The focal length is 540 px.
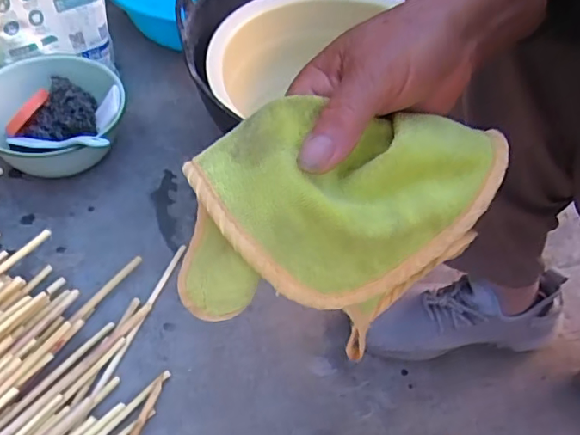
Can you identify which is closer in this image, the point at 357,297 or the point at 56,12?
the point at 357,297

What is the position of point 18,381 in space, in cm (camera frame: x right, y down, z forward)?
(-27.7, 16.7, 53.0)

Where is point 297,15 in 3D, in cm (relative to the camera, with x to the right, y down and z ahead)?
(0.9, -28.6, 79.3)

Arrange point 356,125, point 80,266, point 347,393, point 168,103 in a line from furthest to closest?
point 168,103
point 80,266
point 347,393
point 356,125

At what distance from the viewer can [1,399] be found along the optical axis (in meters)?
0.516

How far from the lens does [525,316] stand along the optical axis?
0.594 meters

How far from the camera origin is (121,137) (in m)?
0.795

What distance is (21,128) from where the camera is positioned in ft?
2.399

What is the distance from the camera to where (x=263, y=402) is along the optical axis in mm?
580

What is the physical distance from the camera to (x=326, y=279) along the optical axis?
0.818 ft

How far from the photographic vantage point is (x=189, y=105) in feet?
2.829

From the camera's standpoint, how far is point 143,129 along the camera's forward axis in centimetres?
81.3

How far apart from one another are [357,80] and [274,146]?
0.158 ft

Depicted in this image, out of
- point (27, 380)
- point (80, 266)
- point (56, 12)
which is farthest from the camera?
point (56, 12)

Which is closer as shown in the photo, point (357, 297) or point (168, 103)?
point (357, 297)

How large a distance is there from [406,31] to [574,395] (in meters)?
0.533

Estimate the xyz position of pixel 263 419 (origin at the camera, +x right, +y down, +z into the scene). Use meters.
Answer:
(-0.028, 0.218, 0.570)

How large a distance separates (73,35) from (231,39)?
0.233 meters

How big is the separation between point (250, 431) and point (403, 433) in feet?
0.538

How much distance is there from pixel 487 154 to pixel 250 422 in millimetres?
418

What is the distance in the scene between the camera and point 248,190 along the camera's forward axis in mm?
237

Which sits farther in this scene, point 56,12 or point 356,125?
point 56,12

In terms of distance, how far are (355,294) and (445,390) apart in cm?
41.1
